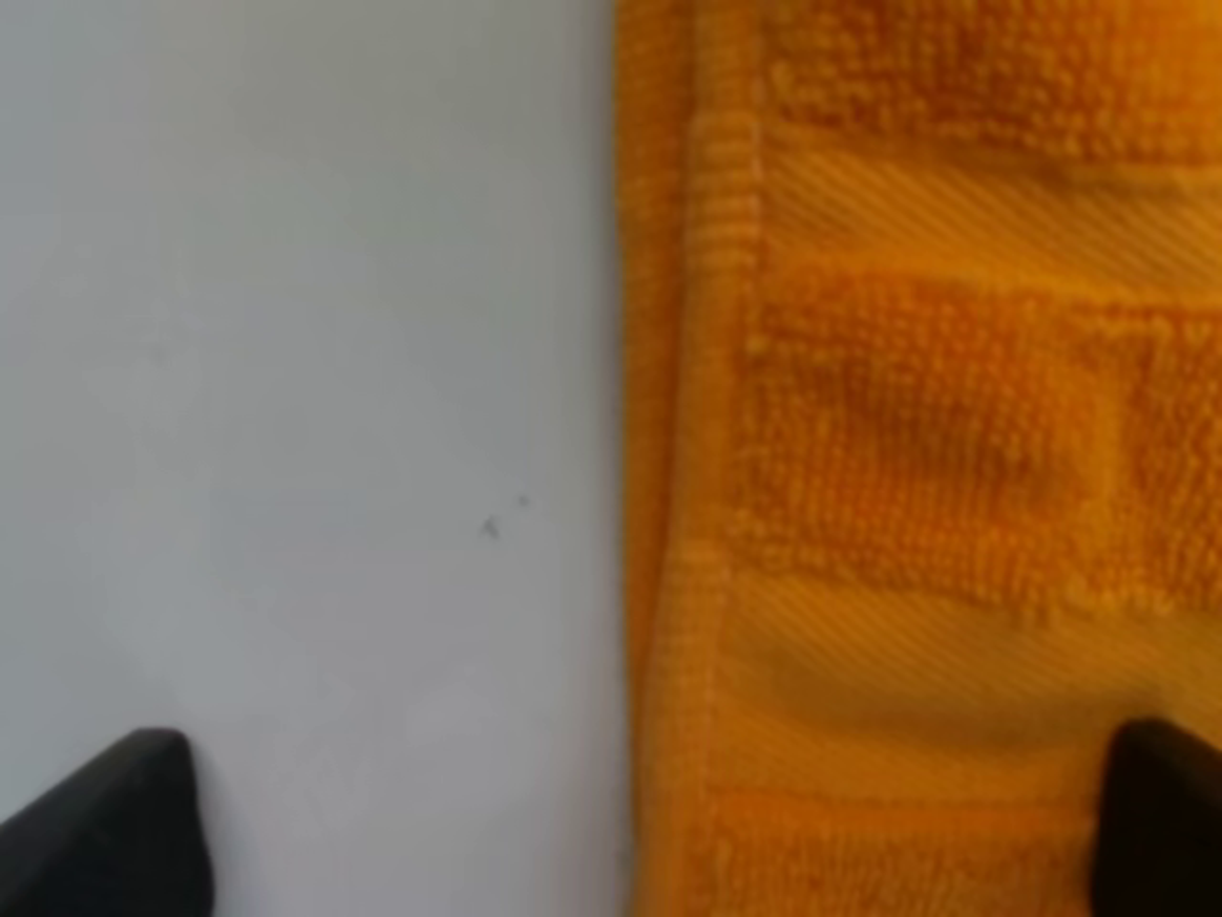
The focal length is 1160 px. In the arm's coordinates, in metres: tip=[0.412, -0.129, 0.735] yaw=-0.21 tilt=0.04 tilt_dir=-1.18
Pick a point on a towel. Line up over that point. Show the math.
Towel: pixel (923, 224)
Where the gripper would land: (639, 752)
Error right in the picture ≈ 0.021 m
Error up in the picture ≈ 0.056 m
Picture right, in the arm's axes = (cos(yaw), sin(yaw)) = (cos(-0.21), sin(-0.21)) = (0.978, -0.208)
Picture up, in the arm's axes = (-sin(yaw), cos(yaw)) = (0.208, 0.978)
Move = error right × picture right + error up × picture up = 0.021 × (0.978, -0.208) + 0.056 × (0.208, 0.978) = (0.032, 0.050) m
Goal = tip + move = (0.412, -0.129) + (0.032, 0.050) = (0.444, -0.079) m
Distance to move = √(0.032² + 0.050²) = 0.059 m
Already lined up (within 0.02 m)? 0.059 ≥ 0.02, so no
